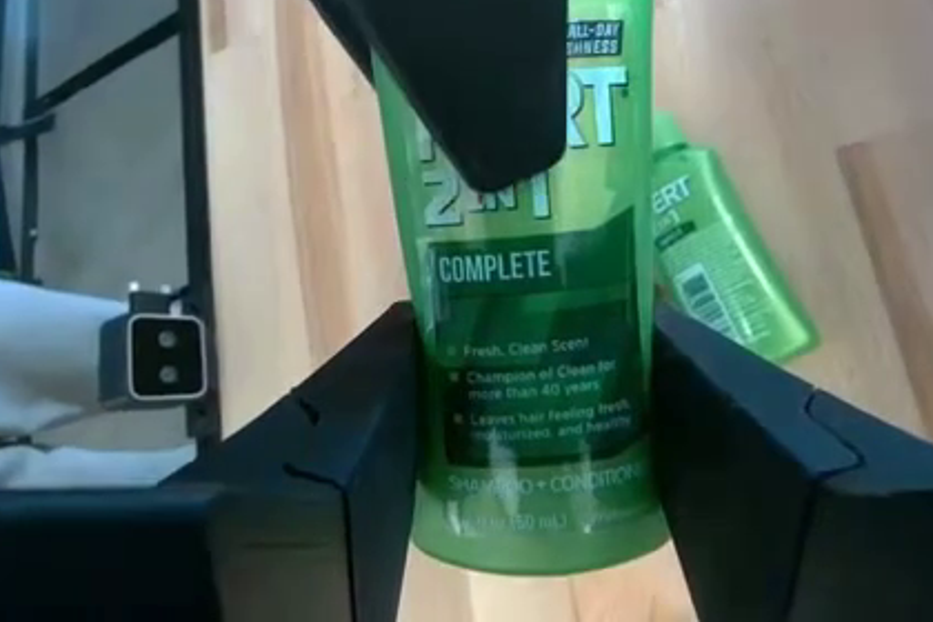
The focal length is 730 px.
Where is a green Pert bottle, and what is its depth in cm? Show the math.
Position in the image: (529, 265)
Edges: (397, 203), (650, 196)
Span in pixels = √((650 - 397)² + (203 - 196)²) = 253 px
Real span ≈ 3.1 cm
Depth = focal length · real span / span in pixels = 730 · 3.1 / 253 = 8.9 cm
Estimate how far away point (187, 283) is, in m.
0.418
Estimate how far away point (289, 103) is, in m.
0.401
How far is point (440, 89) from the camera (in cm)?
7.6
